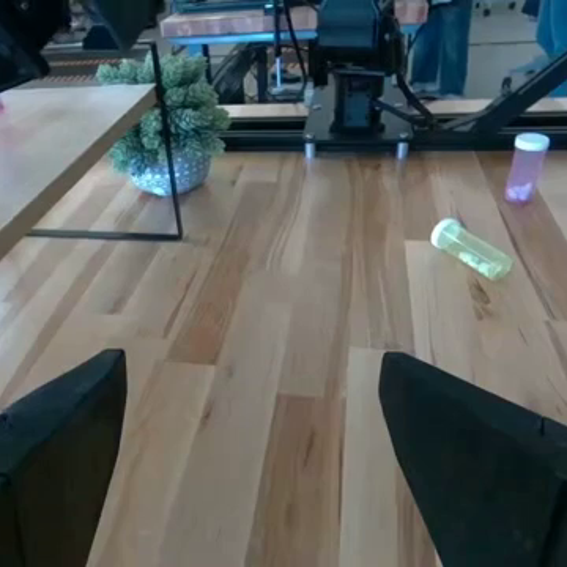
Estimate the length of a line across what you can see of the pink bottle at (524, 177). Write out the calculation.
Actual span: about 6.5 cm
Opposite edges: (520, 204), (533, 134)
Span in the image = sqrt((533 - 520)^2 + (204 - 134)^2) = 71 px
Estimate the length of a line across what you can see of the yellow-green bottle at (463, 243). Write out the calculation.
Actual span: about 6.6 cm
Opposite edges: (435, 226), (508, 270)
Span in the image = sqrt((508 - 435)^2 + (270 - 226)^2) = 85 px
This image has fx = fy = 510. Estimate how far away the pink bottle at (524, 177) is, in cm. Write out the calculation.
Depth = focal length * actual span / span in the image = 510 * 6.5 / 71 = 46.7 cm
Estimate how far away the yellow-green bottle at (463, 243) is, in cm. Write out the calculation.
Depth = focal length * actual span / span in the image = 510 * 6.6 / 85 = 39.6 cm
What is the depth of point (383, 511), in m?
0.261
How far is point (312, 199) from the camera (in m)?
0.538
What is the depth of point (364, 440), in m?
0.296
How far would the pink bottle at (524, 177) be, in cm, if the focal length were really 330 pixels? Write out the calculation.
Depth = focal length * actual span / span in the image = 330 * 6.5 / 71 = 30.2 cm
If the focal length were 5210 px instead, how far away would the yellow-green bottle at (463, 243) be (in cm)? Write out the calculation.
Depth = focal length * actual span / span in the image = 5210 * 6.6 / 85 = 404.5 cm
